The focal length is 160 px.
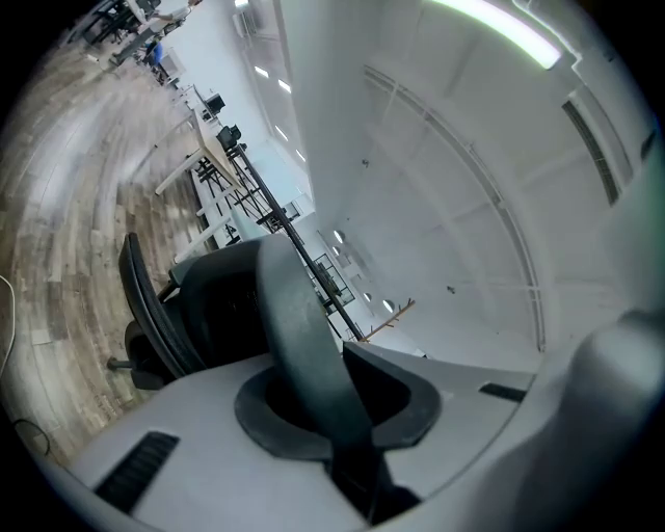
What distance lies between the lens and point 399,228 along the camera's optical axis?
433.7 cm

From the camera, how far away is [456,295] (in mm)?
3612

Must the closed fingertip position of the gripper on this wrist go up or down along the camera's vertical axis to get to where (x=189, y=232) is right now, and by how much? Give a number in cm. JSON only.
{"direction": "up", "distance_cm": 47.6}

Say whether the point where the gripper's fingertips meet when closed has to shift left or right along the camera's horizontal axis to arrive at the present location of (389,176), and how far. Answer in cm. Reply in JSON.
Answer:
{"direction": "right", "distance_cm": 143.5}

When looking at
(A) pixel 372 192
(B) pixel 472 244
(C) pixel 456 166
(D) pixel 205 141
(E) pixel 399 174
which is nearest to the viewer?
(D) pixel 205 141

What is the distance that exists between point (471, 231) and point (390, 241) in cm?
283.4

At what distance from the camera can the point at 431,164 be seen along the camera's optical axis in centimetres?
226.0

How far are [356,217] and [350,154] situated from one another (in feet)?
8.184

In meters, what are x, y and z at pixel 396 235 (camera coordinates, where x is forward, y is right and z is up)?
(4.644, 2.048, 0.966)

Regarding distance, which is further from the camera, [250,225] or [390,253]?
[390,253]

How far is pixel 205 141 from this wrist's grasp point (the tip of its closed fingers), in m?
2.265

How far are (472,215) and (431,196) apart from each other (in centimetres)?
91.2

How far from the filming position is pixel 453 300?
3823 mm

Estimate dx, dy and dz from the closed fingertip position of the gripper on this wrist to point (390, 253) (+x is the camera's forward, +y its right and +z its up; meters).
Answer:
(5.318, 2.125, 0.527)

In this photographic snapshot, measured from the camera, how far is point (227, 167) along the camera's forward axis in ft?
5.425

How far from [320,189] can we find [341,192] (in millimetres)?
783

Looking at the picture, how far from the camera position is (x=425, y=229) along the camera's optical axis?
3494 millimetres

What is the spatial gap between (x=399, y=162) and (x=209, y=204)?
3671 mm

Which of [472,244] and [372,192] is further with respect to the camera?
[372,192]

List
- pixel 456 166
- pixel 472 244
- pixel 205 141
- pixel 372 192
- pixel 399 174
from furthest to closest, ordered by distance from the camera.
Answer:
pixel 372 192 > pixel 399 174 > pixel 472 244 > pixel 456 166 > pixel 205 141

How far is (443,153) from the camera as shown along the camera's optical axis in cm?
190.2

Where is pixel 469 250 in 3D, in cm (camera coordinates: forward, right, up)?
(259.6, 283.4, 31.3)

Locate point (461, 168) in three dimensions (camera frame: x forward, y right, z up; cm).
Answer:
(179.3, 205.4, 153.0)

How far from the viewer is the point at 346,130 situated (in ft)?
9.303

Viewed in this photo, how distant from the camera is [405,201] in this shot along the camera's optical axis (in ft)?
11.530

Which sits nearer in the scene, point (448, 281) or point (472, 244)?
point (472, 244)

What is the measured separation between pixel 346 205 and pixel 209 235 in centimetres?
525.1
